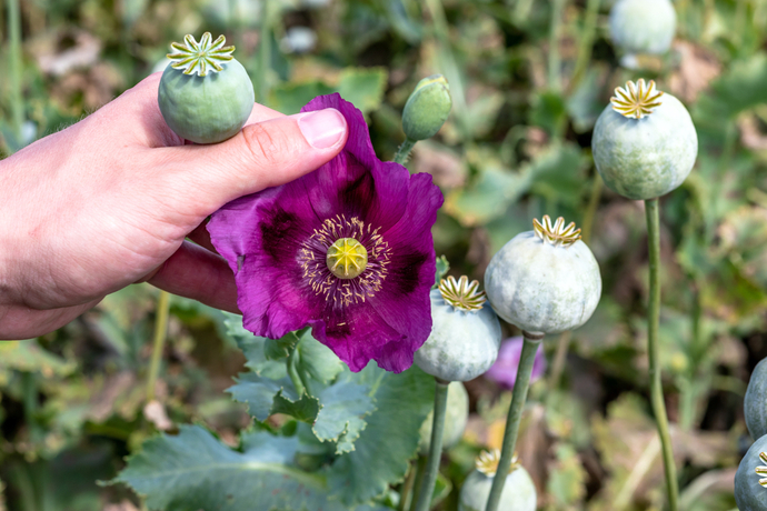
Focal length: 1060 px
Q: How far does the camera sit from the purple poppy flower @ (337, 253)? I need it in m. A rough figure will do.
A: 0.38 metres
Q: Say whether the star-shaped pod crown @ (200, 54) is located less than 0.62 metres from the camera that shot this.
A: yes
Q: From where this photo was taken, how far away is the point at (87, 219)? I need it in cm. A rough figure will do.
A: 39 centimetres
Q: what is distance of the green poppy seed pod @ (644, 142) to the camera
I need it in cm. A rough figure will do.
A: 37 centimetres
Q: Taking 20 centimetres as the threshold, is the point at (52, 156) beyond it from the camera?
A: yes
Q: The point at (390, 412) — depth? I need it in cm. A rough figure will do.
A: 44 centimetres
